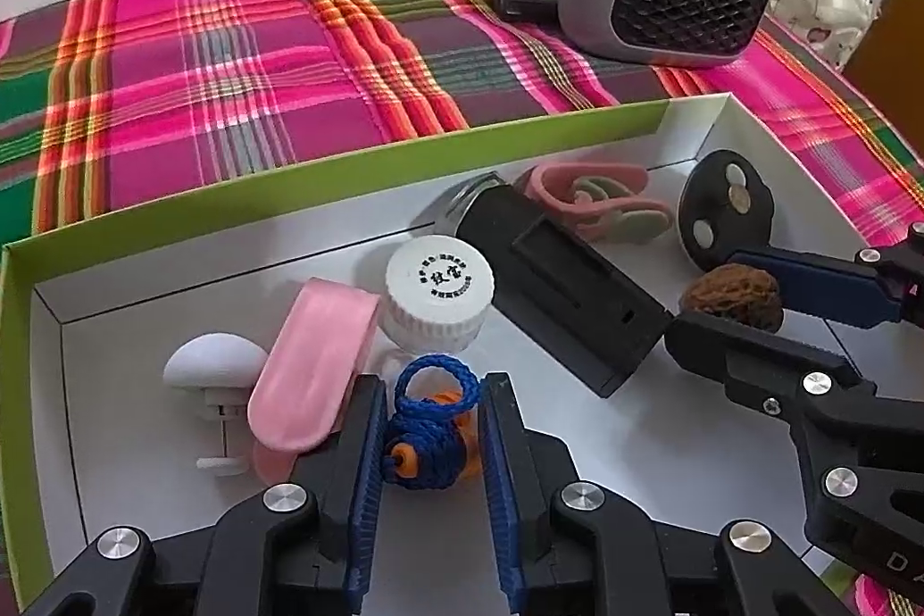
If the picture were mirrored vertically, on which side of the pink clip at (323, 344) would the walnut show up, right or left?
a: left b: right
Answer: b: right
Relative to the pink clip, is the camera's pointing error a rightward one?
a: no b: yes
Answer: b: yes
